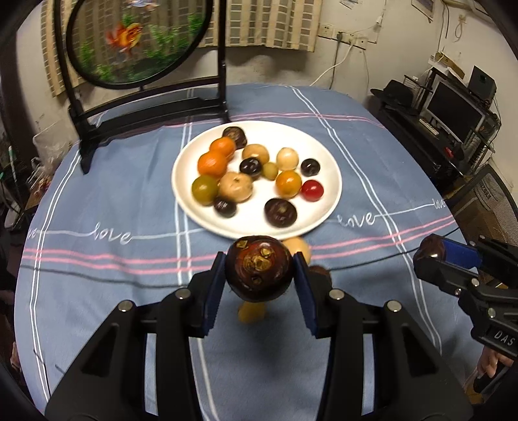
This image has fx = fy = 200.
### To tow the dark brown fruit at [232, 132] over to the red tomato at [311, 190], which way should the robot drag it, right or left?
right

### If the dark brown fruit at [232, 132] and the red tomato at [311, 190] are sorted by x with reverse=True, which ends up last, the dark brown fruit at [232, 132] or the red tomato at [311, 190]?
the dark brown fruit

